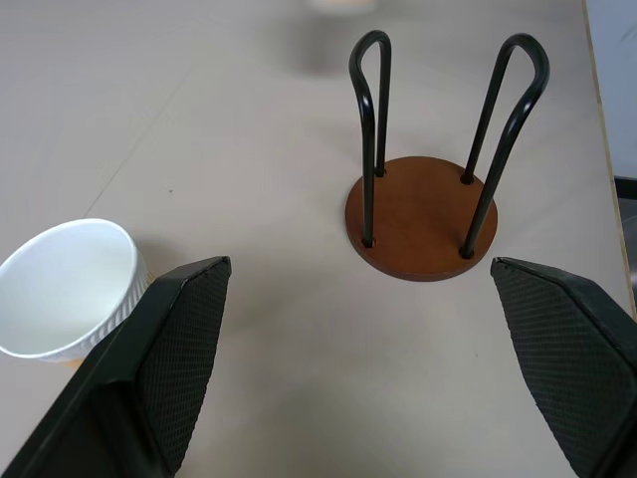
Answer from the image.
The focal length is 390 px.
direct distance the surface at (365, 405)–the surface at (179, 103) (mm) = 333
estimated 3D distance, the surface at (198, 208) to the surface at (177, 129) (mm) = 104
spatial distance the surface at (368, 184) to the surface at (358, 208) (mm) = 71
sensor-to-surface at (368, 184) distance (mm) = 218
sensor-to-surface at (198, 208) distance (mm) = 314
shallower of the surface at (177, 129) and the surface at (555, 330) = surface at (555, 330)
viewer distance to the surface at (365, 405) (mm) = 216
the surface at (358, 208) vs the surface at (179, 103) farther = surface at (179, 103)
